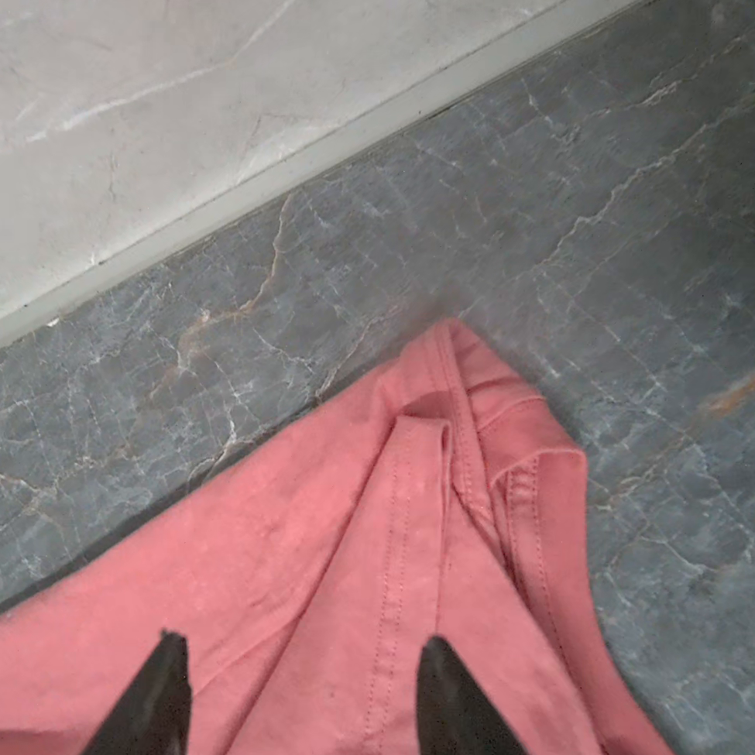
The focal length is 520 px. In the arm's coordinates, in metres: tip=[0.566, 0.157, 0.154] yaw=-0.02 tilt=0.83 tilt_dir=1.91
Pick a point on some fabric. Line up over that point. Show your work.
Fabric: at (395, 526)
Going straight down, the gripper lands at: (414, 588)
Error right in the image ≈ -0.005 m
Error up in the image ≈ 0.021 m
Image right, in the arm's axes = (cos(yaw), sin(yaw)) = (cos(-0.02), sin(-0.02)) = (1.000, -0.020)
Image up, in the arm's axes = (-sin(yaw), cos(yaw)) = (0.020, 1.000)
Move = error right × image right + error up × image up = -0.005 × (1.000, -0.020) + 0.021 × (0.020, 1.000) = (-0.005, 0.021) m
Target = tip + move = (0.566, 0.157) + (-0.005, 0.021) = (0.561, 0.178) m
Distance to move = √((-0.005)² + 0.021²) = 0.022 m
Lined up to begin with (within 0.02 m)? 0.022 ≥ 0.02, so no
